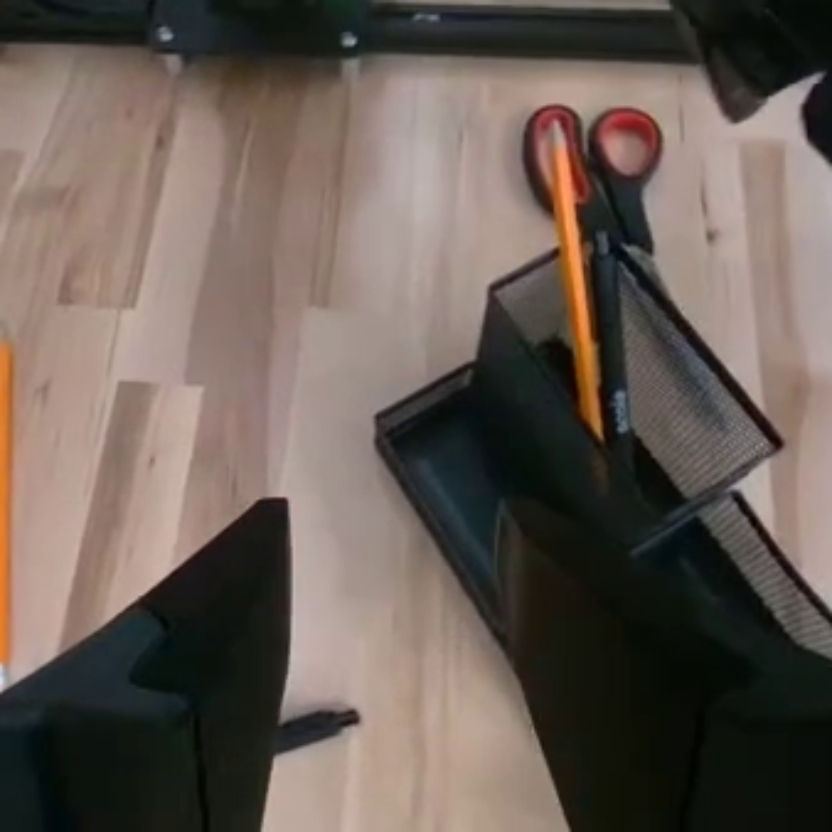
* **remaining stroke from the gripper tips to the orange pencil located at (579, 294) (mm):** 195
* **sideways alignment to the orange pencil located at (579, 294) (mm):** 82 to the right
